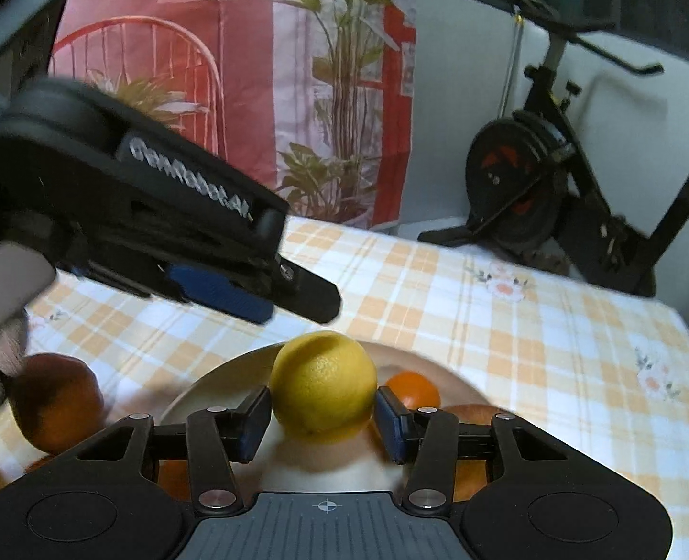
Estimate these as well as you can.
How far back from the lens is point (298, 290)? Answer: 0.13 meters from the camera.
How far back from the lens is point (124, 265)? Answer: 0.13 meters from the camera.
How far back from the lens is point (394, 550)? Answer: 0.04 meters from the camera.
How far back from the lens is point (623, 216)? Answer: 0.66 meters from the camera.
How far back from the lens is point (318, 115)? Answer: 0.73 meters from the camera.
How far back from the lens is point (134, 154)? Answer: 0.06 meters from the camera.
